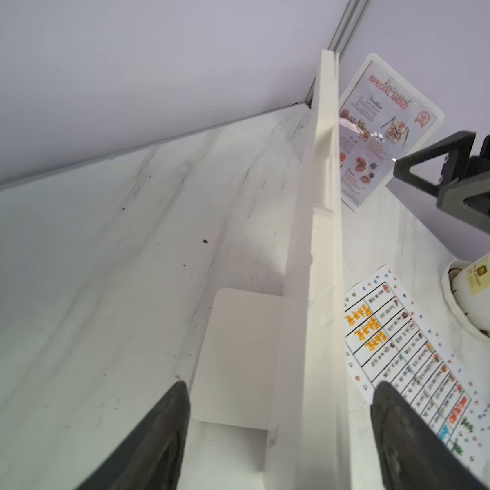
Q: Tell me the along-axis distance from the gripper's tips to the white dotted table sheet at pixel (394, 351). (in inches) Number only.
A: 10.1
Q: Where does the white dotted table sheet at pixel (394, 351) sit, left or right, with respect to the gripper?
A: right
